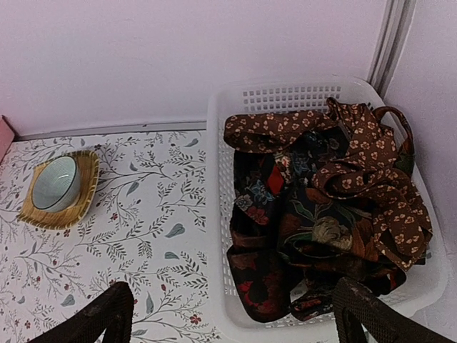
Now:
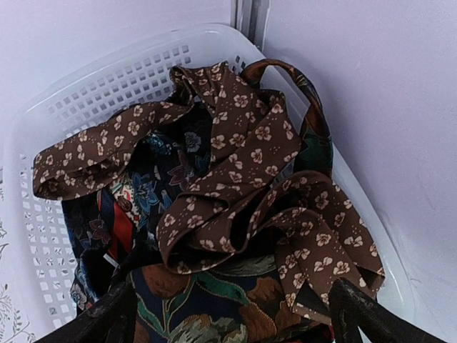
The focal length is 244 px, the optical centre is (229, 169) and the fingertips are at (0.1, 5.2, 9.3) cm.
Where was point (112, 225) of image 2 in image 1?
[267, 177]
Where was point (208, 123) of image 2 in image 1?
[343, 137]
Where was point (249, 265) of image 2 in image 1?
[358, 210]
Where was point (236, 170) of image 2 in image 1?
[362, 160]
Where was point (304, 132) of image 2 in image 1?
[400, 151]
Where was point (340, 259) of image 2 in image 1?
[409, 215]
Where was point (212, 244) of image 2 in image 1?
[350, 181]
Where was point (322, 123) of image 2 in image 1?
[411, 146]
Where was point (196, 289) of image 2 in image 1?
[332, 207]
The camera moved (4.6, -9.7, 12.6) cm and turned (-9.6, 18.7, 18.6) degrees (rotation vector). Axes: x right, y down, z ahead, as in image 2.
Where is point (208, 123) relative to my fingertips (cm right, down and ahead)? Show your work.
Match in image 1: (343, 137)
Lens distortion: too large to triangulate
Estimated depth ≈ 23.8 cm
Right of the camera = (x - centre x) · depth / focal length = (208 - 229) · 23.8 / 244 = -2.0 cm
Down from the camera = (y - centre y) · depth / focal length = (123 - 169) · 23.8 / 244 = -4.5 cm
Offset = (right, down, depth) - fingertips = (-2.0, -4.5, 23.8) - (0.1, 5.2, 9.3) = (-2.1, -9.7, 14.5) cm
Between the fingers? no
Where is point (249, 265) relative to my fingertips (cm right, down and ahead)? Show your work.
Match in image 1: (358, 210)
Lens distortion: large, but it mostly cancels out here
Corrected for the turn = (358, 210) rotated by (9.6, -18.7, -18.6) degrees = (268, 141)
Parallax in y = 141 - 265 = -124 px
Pixels from centre = 141 - 169 = -28 px
Depth = (focal length · move down - pixels from centre · move ahead) / parallax = (244 · (-9.7) - (-28) · 12.6) / (-124) = (-2366.8 - (-352.8)) / (-124) = -2014 / (-124) = 16.2 cm
Right of the camera ≈ 1.4 cm
Down from the camera ≈ 6.8 cm
Offset = (right, down, depth) - fingertips = (1.4, 6.8, 16.2) - (0.1, 5.2, 9.3) = (1.3, 1.6, 6.9) cm
Between the fingers? no
